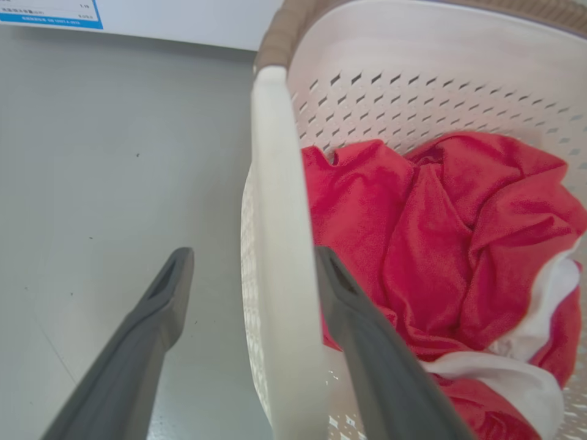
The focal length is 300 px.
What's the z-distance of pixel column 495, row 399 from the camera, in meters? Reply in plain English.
From the lens, pixel column 495, row 399 is about 0.154 meters away.
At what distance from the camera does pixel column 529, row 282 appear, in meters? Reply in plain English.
Along the camera's viewing axis, pixel column 529, row 282 is 0.177 meters out.
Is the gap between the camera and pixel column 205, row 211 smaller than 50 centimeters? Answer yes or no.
Yes
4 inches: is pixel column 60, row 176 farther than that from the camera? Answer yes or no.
Yes
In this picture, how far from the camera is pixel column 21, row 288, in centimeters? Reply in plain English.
Looking through the camera, pixel column 21, row 288 is about 16.9 centimeters away.
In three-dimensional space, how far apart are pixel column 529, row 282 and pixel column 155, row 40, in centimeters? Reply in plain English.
The estimated distance from pixel column 155, row 40 to pixel column 529, row 282 is 30.6 centimeters.
